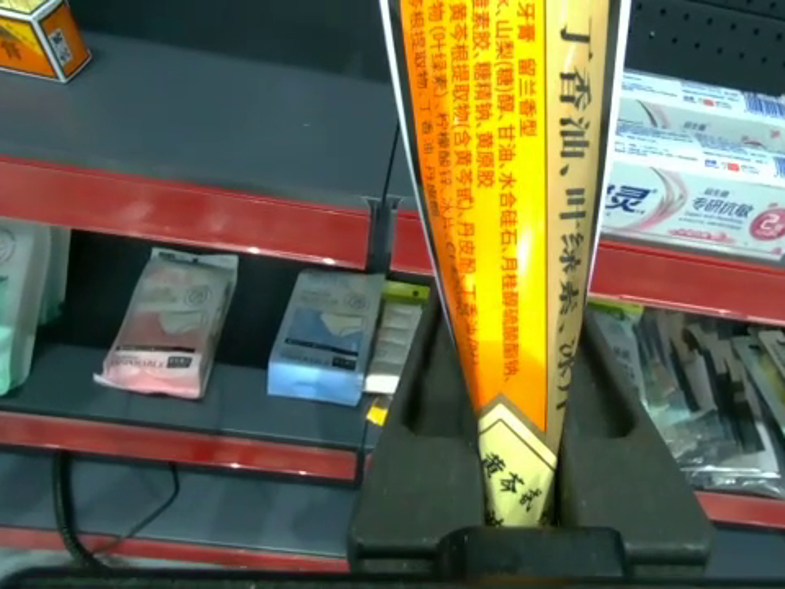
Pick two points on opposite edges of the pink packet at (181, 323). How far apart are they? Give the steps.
Physical size: about 11.7 cm
Opposite edges: (130, 309), (218, 334)
Size in pixels = sqrt((218 - 130)^2 + (334 - 309)^2) = 91 px
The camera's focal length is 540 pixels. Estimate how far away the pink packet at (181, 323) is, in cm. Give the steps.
Distance from the camera = focal length * physical size / size in pixels = 540 * 11.7 / 91 = 69.4 cm
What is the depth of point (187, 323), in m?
0.708
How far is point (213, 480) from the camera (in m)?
1.010
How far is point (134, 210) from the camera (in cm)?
34.3
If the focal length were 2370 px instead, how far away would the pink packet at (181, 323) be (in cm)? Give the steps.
Distance from the camera = focal length * physical size / size in pixels = 2370 * 11.7 / 91 = 304.7 cm
